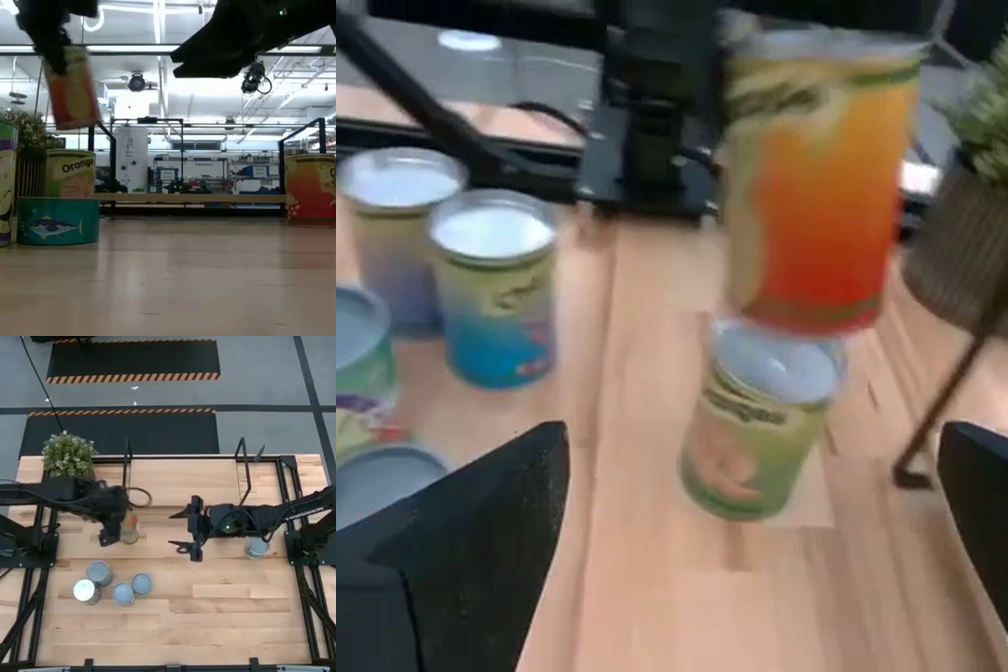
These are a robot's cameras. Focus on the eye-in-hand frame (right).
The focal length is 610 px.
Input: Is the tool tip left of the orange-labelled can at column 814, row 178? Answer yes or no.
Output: yes
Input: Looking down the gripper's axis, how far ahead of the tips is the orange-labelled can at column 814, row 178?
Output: 10.5 centimeters
